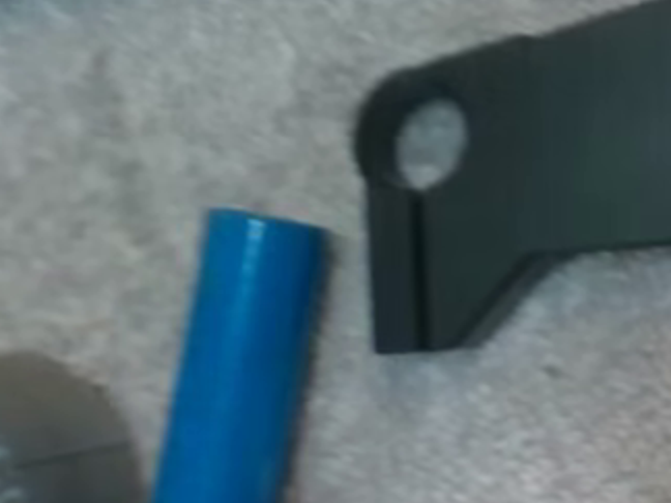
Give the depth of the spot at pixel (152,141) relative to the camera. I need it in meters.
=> 0.203 meters
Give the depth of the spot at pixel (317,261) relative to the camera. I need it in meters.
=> 0.181 meters
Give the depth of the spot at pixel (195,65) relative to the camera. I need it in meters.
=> 0.200 meters
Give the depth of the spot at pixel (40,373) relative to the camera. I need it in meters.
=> 0.200 meters
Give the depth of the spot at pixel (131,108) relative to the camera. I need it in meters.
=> 0.205 meters
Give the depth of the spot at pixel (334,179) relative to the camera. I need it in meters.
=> 0.190 meters
